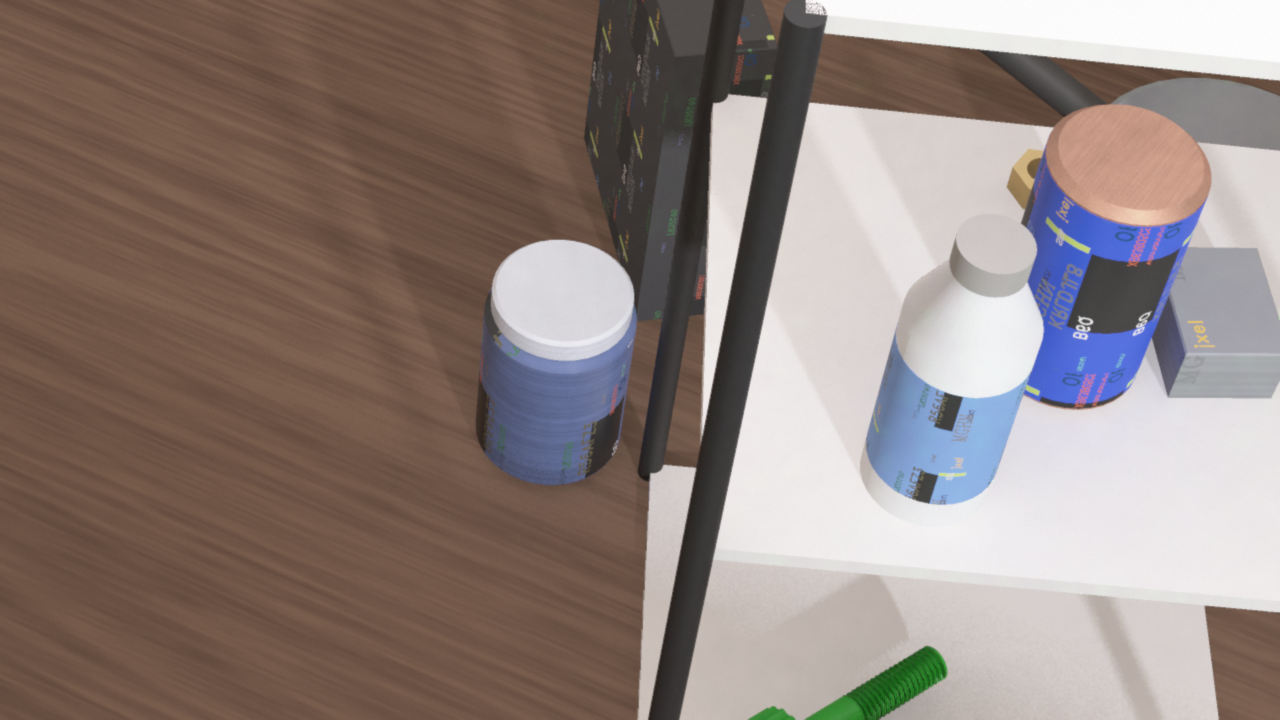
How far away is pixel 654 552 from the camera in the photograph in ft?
4.328

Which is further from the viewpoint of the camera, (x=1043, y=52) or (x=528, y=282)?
(x=528, y=282)

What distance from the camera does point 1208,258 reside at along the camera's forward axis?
3.486ft

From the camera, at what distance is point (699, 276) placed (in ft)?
4.634

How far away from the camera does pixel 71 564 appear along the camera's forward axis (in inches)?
50.65

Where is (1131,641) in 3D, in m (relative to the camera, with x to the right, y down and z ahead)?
(0.262, 0.150, 1.313)

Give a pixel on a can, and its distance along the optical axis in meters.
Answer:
(1107, 246), 0.958 meters

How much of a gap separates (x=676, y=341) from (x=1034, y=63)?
0.330 metres

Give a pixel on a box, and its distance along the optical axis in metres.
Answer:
(1219, 327), 1.037 metres

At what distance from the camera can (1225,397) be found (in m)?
1.051

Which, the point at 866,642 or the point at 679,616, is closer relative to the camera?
the point at 679,616

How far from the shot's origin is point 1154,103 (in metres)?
1.478

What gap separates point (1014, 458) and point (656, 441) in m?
0.344

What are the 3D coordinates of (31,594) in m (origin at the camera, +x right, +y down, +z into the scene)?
(-0.314, 0.121, 1.272)

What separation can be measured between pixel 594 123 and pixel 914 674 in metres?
0.421

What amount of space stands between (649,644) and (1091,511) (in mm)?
340

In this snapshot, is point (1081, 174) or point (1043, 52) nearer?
point (1043, 52)

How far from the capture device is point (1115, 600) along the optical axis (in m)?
1.329

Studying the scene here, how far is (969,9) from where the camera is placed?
2.517ft
